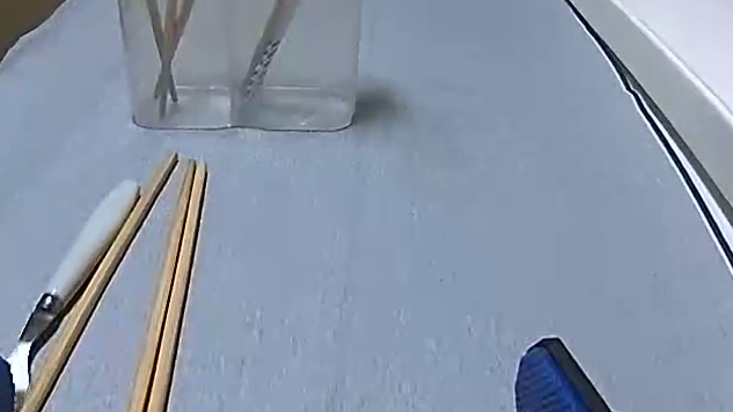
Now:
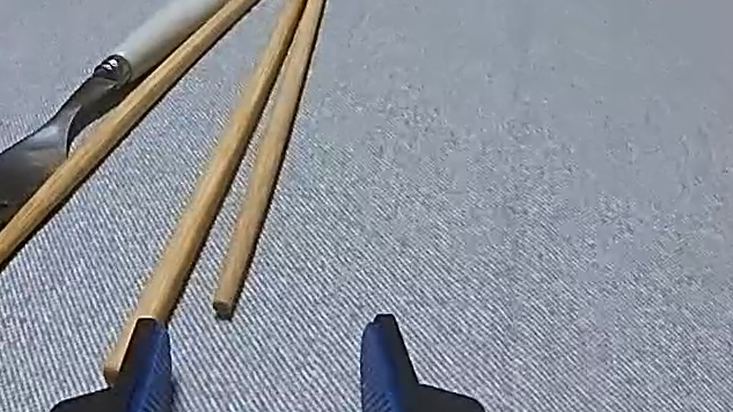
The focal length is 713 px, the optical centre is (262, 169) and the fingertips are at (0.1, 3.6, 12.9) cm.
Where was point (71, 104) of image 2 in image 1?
[24, 338]
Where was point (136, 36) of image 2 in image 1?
[60, 271]
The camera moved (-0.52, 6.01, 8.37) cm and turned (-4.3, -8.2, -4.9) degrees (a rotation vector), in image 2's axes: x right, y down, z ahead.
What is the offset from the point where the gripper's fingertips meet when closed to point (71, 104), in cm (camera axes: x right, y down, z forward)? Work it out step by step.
Match in image 1: (24, 338)
Lens distortion: too large to triangulate
Depth ~ 21.0 cm
Right of the camera ~ -5.8 cm
Down from the camera ~ -2.0 cm
Offset = (right, down, depth) - fingertips = (-5.8, -2.0, 21.0) - (0.1, 3.6, 12.9) = (-5.9, -5.6, 8.1) cm
Between the fingers? no
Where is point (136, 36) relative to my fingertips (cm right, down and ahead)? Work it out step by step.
Match in image 1: (60, 271)
Lens distortion: small
Without the rotation = (60, 271) rotated by (4.3, 8.2, 4.9) degrees = (162, 202)
Disparity in y = 202 - 36 = 166 px
Pixels from centre = 202 - 169 = 33 px
Depth = (focal length * move down - pixels from centre * move ahead) / disparity = (713 * 6.01 - 33 * 8.37) / 166 = (4285.13 - 276.21) / 166 = 4008.92 / 166 = 24.2 cm
Right of the camera ~ -4.4 cm
Down from the camera ~ -4.6 cm
Offset = (right, down, depth) - fingertips = (-4.4, -4.6, 24.2) - (0.1, 3.6, 12.9) = (-4.5, -8.2, 11.3) cm
Between the fingers? no
